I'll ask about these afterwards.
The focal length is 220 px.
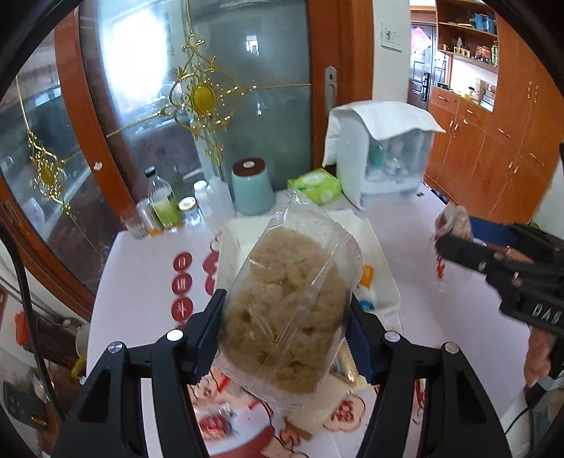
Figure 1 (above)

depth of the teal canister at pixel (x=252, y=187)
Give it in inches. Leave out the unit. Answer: 21.4
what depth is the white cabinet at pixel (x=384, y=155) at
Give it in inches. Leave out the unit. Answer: 19.4
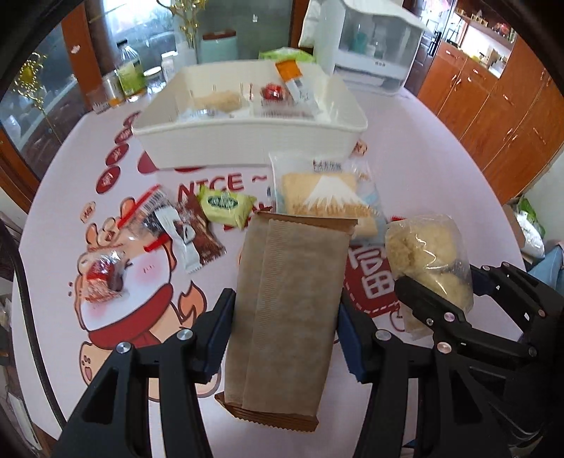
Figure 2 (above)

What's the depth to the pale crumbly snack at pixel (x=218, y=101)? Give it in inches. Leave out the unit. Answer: 13.2
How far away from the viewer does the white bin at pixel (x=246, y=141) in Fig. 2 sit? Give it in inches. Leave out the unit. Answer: 9.8
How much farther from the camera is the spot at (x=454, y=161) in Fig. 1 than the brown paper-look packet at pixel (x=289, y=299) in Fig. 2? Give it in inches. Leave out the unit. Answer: 52.9
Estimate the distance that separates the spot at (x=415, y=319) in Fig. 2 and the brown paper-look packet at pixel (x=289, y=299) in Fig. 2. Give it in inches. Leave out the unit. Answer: 3.7
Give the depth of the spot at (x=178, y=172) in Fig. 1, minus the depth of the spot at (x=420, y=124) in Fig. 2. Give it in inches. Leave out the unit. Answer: 5.9
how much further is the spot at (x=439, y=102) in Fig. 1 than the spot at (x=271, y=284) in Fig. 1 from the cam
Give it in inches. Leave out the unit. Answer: 48.1
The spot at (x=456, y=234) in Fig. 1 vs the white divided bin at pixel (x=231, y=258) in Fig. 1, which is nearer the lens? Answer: spot at (x=456, y=234) in Fig. 1
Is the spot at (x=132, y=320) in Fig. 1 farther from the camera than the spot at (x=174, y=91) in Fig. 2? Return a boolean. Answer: true
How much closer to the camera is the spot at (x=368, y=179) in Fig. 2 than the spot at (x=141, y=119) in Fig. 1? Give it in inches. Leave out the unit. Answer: 5.6
